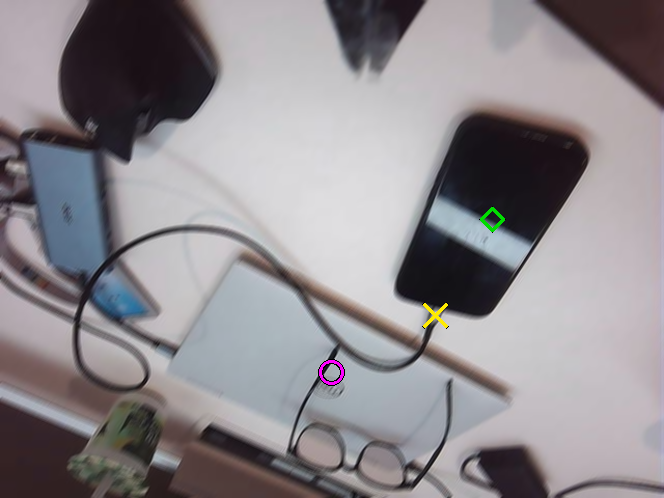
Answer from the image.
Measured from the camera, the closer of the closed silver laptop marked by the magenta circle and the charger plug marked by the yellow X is the charger plug.
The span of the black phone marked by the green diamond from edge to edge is 0.084 m.
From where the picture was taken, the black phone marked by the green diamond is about 0.323 m away.
